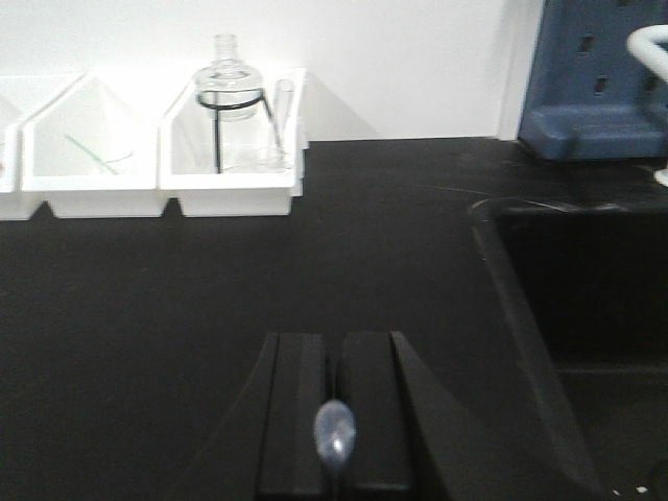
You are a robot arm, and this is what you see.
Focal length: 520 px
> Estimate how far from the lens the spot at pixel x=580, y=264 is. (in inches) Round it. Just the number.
25
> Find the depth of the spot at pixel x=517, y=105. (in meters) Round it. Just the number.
0.74
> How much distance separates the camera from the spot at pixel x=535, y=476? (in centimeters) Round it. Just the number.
7
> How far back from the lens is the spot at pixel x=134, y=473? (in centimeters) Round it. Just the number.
36
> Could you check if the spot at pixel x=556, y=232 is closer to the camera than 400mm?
no
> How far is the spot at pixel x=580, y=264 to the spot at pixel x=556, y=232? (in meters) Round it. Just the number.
0.06
